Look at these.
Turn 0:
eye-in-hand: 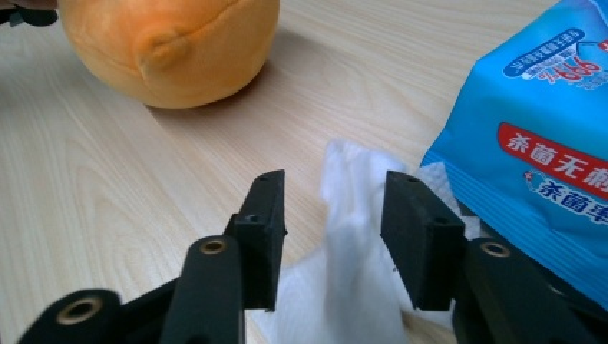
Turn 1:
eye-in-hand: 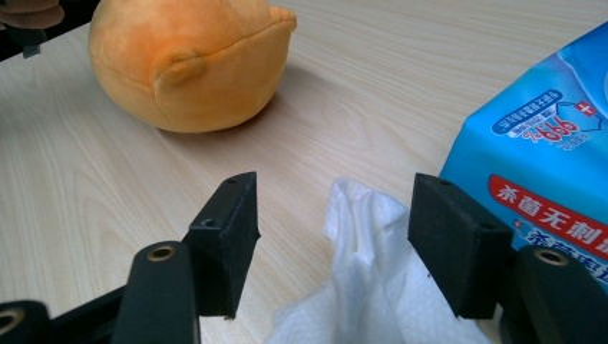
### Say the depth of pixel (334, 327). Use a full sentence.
The distance between the lens and pixel (334, 327) is 13.0 cm.

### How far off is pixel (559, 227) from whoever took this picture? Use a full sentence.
Along the camera's viewing axis, pixel (559, 227) is 10.3 cm out.

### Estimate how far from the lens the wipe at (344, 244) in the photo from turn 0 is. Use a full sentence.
The range from the camera to the wipe at (344, 244) in the photo from turn 0 is 13.6 cm.

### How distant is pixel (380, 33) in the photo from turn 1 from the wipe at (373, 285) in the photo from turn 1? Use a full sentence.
The distance from the wipe at (373, 285) in the photo from turn 1 to pixel (380, 33) in the photo from turn 1 is 25.4 cm.

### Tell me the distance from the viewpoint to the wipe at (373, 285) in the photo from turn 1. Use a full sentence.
Along the camera's viewing axis, the wipe at (373, 285) in the photo from turn 1 is 13.5 cm out.

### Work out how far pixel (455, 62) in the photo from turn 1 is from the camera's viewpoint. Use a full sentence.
The depth of pixel (455, 62) in the photo from turn 1 is 25.1 cm.

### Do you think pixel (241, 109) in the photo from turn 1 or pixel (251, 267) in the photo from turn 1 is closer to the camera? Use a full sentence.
Of pixel (241, 109) in the photo from turn 1 and pixel (251, 267) in the photo from turn 1, the one in front from the camera's view is pixel (251, 267) in the photo from turn 1.

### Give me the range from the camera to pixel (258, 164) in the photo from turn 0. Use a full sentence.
The distance from the camera to pixel (258, 164) in the photo from turn 0 is 18.8 cm.

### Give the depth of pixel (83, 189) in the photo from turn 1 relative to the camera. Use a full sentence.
Pixel (83, 189) in the photo from turn 1 lies at roughly 23.5 cm from the camera.

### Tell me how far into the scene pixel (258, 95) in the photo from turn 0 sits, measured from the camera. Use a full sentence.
The distance from the camera to pixel (258, 95) in the photo from turn 0 is 22.8 cm.

